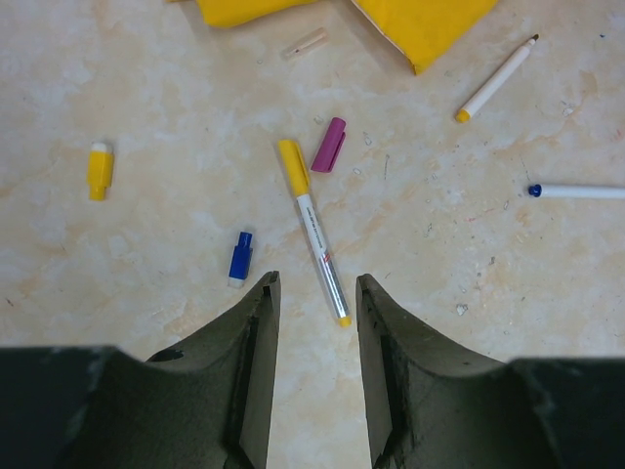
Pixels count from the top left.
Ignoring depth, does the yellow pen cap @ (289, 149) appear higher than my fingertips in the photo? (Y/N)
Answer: Y.
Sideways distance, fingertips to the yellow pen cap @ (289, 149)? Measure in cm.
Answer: Looks like 2.2 cm to the left.
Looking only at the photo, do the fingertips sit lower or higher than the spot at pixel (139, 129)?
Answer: In the photo, the fingertips appear lower than the spot at pixel (139, 129).
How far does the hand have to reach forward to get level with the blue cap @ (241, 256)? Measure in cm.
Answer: 8.0 cm.
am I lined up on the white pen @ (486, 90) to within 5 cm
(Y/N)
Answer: N
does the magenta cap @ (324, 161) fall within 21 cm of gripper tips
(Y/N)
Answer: Y
